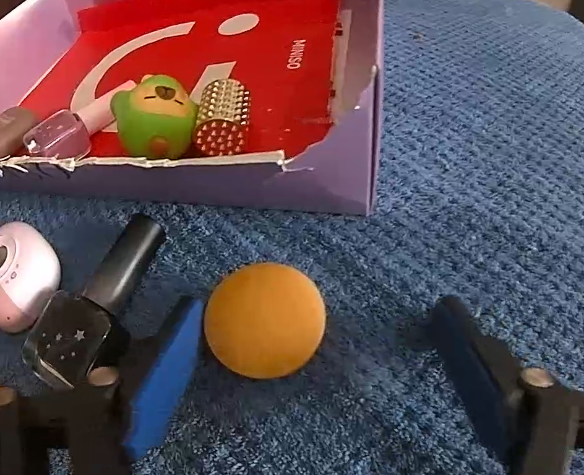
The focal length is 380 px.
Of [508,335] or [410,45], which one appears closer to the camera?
[508,335]

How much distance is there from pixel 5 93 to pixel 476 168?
0.367 metres

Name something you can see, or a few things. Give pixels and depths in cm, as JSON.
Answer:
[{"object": "purple tray", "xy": [354, 169], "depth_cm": 12.7}, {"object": "green toy", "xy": [153, 116], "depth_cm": 15.5}, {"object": "studded gold cylinder", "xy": [223, 116], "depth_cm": 15.9}, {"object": "orange ball", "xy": [265, 321], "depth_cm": 11.3}]

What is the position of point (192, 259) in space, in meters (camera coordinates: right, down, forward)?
(-0.040, 0.009, 0.147)

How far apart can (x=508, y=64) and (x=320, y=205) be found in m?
0.181

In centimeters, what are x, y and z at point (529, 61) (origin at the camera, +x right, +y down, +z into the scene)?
(16.8, -12.3, 21.0)

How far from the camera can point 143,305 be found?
0.452ft

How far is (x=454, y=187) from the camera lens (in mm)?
154

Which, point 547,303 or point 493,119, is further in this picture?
point 493,119

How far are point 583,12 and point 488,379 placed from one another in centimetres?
154.3

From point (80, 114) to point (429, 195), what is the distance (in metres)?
0.193

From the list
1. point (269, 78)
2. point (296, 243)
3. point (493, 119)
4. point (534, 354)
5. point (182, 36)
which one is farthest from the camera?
point (182, 36)

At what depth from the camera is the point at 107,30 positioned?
29.5 centimetres

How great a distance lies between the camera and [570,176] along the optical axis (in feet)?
0.490

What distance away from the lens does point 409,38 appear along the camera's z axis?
232mm

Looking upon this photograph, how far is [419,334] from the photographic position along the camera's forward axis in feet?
0.397

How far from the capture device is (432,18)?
0.251m

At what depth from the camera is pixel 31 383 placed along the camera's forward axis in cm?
12.2
